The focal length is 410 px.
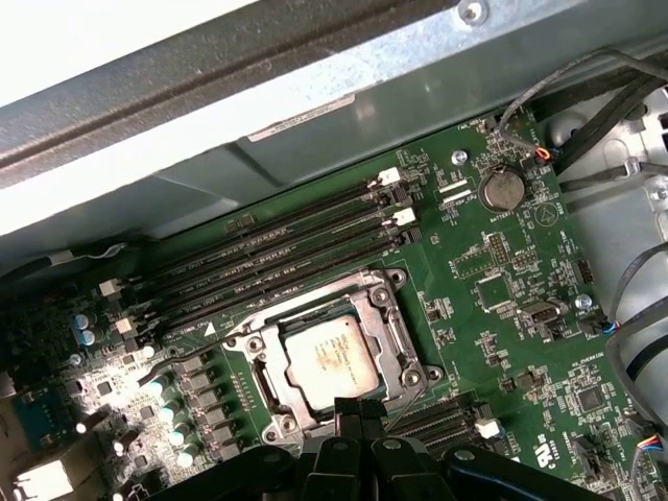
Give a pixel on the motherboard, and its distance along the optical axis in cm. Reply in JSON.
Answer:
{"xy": [501, 283], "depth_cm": 21.7}

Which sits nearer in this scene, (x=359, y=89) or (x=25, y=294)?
(x=359, y=89)

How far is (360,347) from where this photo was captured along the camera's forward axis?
0.696ft

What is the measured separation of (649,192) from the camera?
8.91 inches

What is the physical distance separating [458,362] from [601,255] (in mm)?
102

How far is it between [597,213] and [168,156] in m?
0.24

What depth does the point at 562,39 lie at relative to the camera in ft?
0.44

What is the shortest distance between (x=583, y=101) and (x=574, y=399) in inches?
6.42

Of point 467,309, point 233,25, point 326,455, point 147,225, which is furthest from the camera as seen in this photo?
point 467,309

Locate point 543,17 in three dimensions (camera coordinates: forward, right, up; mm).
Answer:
(66, 34, 39)

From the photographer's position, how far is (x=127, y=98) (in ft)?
0.21

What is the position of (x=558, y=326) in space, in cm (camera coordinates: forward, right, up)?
(21.7, 11.9, -3.7)

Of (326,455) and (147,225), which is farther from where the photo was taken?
(147,225)

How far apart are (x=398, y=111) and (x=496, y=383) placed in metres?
0.15

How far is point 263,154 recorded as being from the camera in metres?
0.13

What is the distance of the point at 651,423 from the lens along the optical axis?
21.4 centimetres

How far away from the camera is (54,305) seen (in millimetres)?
219

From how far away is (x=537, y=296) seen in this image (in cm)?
21.7
